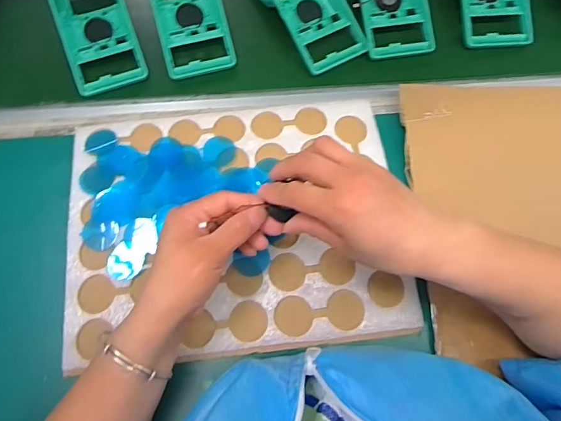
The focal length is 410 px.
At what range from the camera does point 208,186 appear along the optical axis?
42.0cm

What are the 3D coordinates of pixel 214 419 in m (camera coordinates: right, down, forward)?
(-0.046, 0.140, 0.290)

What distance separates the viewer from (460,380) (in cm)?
30.3

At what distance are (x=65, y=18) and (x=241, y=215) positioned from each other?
36.5cm

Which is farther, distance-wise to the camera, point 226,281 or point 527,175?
point 527,175

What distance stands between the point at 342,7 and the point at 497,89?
0.203m

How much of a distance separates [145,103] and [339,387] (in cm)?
36.6

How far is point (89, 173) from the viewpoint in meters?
0.419

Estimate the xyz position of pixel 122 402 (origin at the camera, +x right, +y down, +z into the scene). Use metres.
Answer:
(-0.116, 0.139, 0.307)

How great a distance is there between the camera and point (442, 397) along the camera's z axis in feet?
0.943

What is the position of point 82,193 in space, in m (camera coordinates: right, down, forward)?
(-0.204, -0.018, 0.412)

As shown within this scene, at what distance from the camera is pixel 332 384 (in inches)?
11.18

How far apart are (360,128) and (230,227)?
21.3cm

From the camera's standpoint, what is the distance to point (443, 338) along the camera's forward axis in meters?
0.399

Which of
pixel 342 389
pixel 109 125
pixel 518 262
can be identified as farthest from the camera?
pixel 109 125

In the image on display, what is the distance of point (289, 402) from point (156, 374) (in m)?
0.114

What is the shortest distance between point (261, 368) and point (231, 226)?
0.101 m

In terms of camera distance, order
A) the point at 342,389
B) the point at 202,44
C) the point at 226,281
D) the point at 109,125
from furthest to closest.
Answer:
1. the point at 202,44
2. the point at 109,125
3. the point at 226,281
4. the point at 342,389

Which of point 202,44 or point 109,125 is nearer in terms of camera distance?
point 109,125

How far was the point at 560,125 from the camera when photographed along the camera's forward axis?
18.20 inches

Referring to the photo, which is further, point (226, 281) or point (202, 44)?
point (202, 44)

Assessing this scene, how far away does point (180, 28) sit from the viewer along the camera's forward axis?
0.484 m

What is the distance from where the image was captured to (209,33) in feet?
1.592
